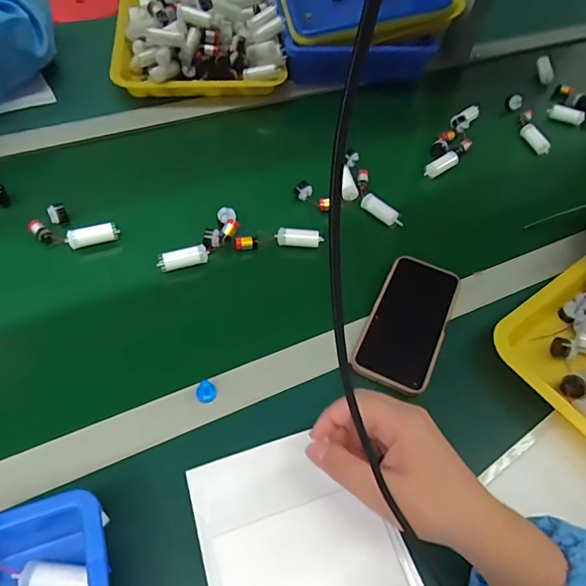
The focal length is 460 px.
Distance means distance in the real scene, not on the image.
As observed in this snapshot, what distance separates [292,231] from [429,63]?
1.761 ft

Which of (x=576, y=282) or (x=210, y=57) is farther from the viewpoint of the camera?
(x=210, y=57)

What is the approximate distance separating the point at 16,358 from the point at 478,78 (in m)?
0.85

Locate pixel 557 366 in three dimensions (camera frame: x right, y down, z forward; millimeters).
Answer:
(272, 76, 478)

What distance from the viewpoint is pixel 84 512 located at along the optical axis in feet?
1.04

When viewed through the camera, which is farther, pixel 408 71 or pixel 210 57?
pixel 408 71

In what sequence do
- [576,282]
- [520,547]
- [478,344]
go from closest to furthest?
[520,547]
[478,344]
[576,282]

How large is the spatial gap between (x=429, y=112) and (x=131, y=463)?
0.78 meters

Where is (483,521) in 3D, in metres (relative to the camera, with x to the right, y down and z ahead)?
(0.127, 0.152, 0.309)

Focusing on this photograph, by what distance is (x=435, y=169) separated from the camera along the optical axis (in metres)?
0.63

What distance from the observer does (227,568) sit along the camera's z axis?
0.35 meters

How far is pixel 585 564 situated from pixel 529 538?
0.112 feet

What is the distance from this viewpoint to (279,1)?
0.81 meters

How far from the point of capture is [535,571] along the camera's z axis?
0.984 ft

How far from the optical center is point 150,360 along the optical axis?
0.57 meters

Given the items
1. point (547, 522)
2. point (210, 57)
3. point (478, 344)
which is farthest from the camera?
point (210, 57)

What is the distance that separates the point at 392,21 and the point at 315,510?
2.466 ft

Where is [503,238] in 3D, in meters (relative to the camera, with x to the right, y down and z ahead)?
(0.316, -0.082, 0.697)

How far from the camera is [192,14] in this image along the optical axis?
696mm

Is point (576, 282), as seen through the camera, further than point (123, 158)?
No

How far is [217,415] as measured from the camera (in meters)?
0.44

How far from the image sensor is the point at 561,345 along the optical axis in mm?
483

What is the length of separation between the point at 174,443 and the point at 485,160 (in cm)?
66.3
